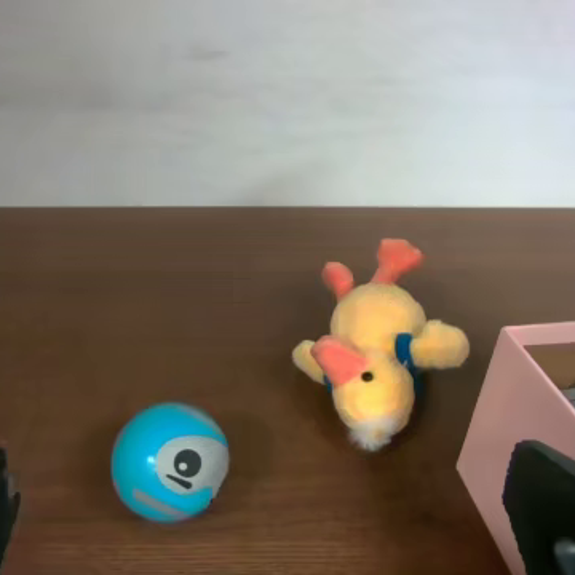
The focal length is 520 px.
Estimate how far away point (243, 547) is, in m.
0.26
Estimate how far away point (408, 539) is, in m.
0.27
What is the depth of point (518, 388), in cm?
23.4
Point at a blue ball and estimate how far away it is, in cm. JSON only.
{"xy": [170, 456], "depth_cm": 24.0}
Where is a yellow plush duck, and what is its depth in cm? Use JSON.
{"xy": [385, 344], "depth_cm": 32.7}
